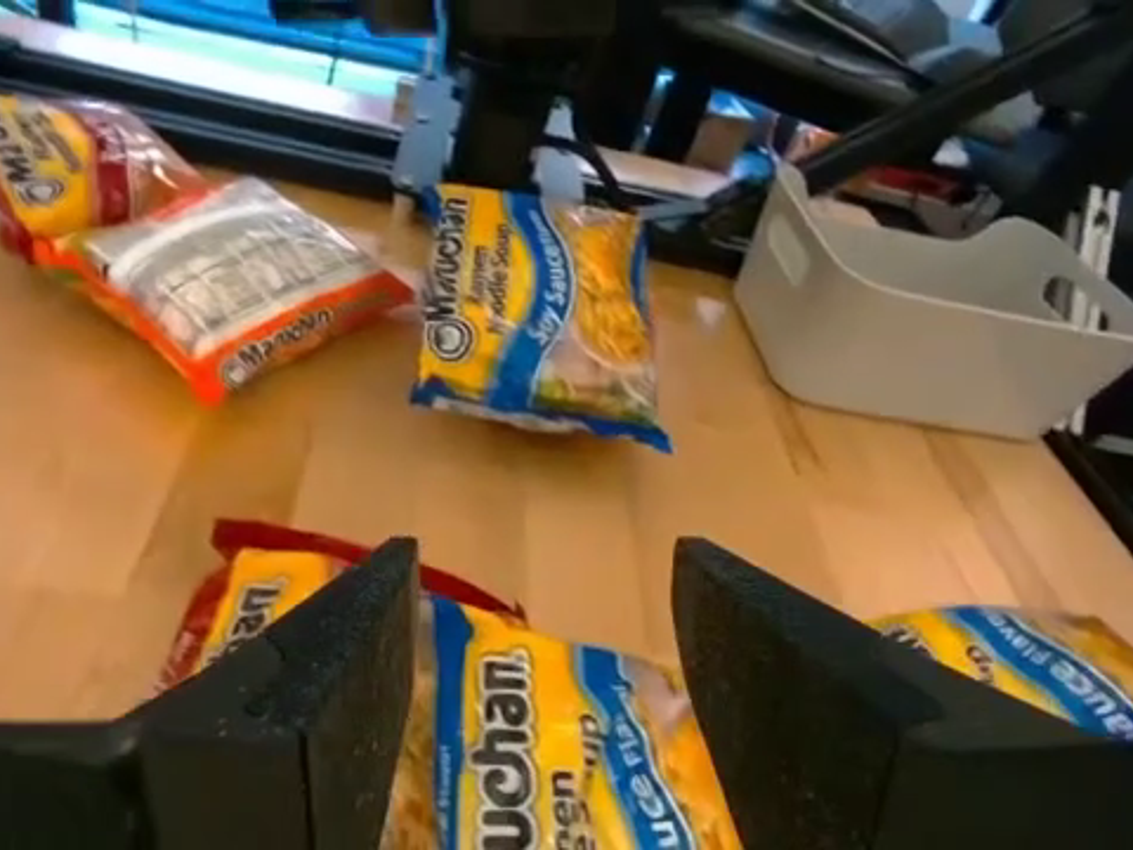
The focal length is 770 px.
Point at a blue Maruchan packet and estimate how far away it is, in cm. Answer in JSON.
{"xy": [536, 362], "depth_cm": 32.2}
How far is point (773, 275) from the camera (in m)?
0.441
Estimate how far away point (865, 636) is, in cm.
7.4
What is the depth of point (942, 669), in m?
0.068
